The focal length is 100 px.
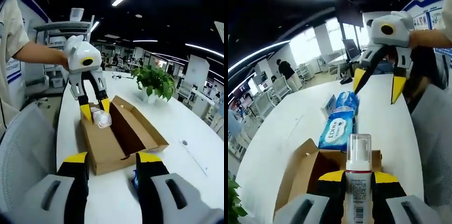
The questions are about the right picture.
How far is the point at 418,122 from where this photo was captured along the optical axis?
29.4 cm

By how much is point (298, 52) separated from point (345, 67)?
349.4cm

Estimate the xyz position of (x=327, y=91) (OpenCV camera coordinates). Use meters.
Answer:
(-0.092, -0.151, 0.759)

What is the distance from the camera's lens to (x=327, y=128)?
0.387 metres

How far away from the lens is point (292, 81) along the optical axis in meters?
3.210

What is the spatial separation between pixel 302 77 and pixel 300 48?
5.191ft

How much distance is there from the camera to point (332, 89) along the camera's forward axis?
771mm

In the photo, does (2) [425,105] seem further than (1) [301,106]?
No

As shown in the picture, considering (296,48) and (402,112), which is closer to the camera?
(402,112)

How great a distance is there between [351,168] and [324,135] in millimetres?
284

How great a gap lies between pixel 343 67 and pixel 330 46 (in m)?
2.553

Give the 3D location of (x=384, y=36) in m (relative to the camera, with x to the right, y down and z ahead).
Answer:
(0.073, -0.148, 0.147)

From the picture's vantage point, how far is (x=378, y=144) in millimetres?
302

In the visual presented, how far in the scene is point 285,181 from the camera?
25.9cm

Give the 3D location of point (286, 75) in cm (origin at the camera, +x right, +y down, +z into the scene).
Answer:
(-175.4, -120.6, 291.6)

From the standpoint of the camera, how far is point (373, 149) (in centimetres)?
29.5

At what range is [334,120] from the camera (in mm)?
409

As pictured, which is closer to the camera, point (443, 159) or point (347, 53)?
point (443, 159)

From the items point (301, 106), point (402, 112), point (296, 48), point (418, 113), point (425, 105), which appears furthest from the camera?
point (296, 48)

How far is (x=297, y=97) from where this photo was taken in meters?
0.909

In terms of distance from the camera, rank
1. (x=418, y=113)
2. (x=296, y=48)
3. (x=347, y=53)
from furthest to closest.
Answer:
(x=296, y=48) → (x=347, y=53) → (x=418, y=113)

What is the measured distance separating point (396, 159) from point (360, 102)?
33.5 cm

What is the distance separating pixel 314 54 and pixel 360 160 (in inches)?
198.02
